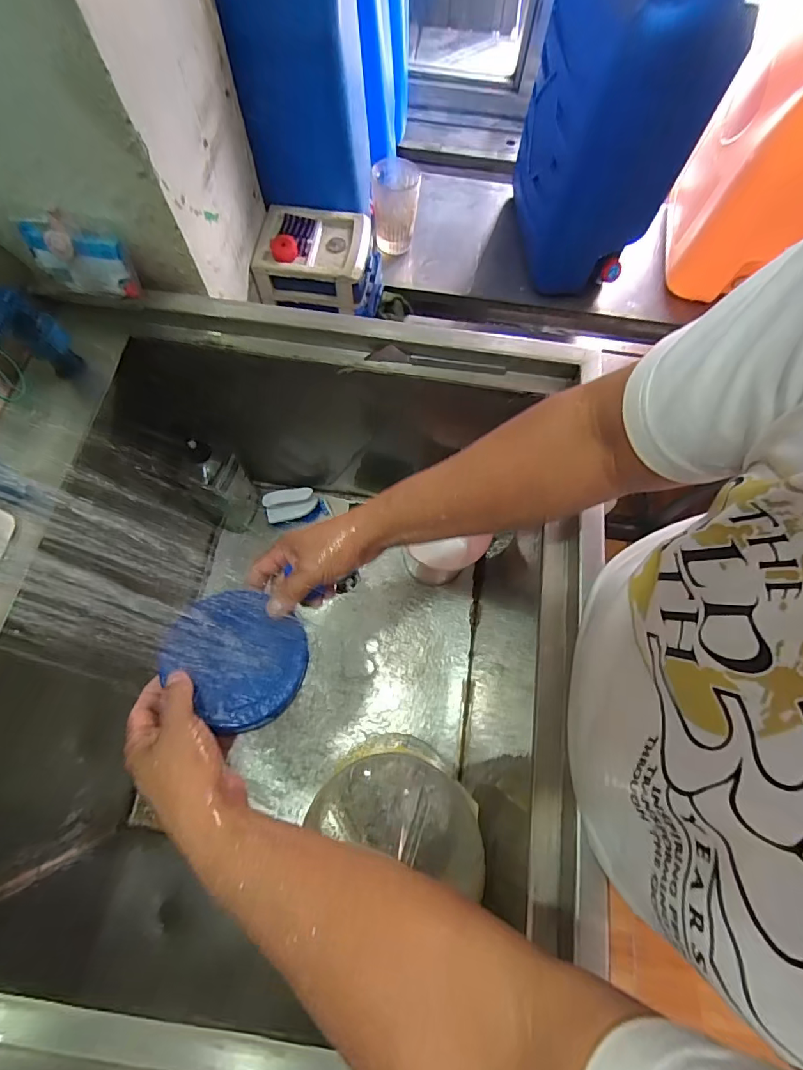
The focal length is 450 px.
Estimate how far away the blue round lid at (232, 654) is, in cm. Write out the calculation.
Edges: (158, 661), (309, 661)
Real size ≈ 13.1 cm
Size in pixels = 309 − 158 = 151 px
Distance = focal length × real size ÷ size in pixels = 450 × 13.1 ÷ 151 = 39.0 cm
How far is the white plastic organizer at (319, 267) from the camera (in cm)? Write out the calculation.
Edges: (254, 252), (367, 265)
Real size ≈ 18.1 cm
Size in pixels = √((367 − 254)² + (265 − 252)²) = 114 px
Distance = focal length × real size ÷ size in pixels = 450 × 18.1 ÷ 114 = 71.4 cm
